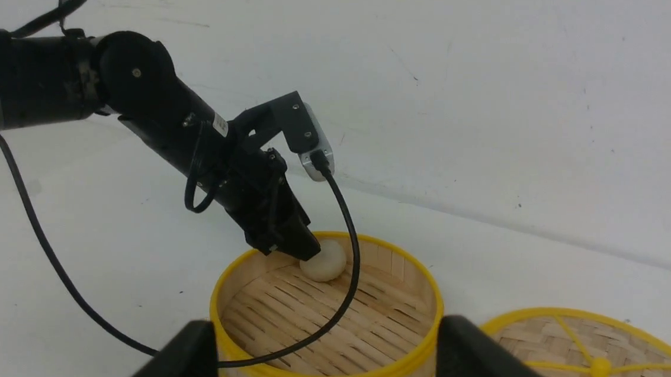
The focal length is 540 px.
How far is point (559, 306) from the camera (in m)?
0.609
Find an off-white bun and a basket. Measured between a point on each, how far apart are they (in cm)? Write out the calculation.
Off-white bun: at (322, 268), depth ≈ 59.1 cm
Basket: at (361, 373), depth ≈ 44.3 cm
Gap across the image ≈ 7.7 cm
Depth gap = 59.1 − 44.3 = 14.8 cm
Distance = √(gap across the image² + depth gap²) = √(7.7² + 14.8²) = 16.7 cm
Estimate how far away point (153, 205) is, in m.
0.844
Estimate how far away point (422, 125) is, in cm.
76.4
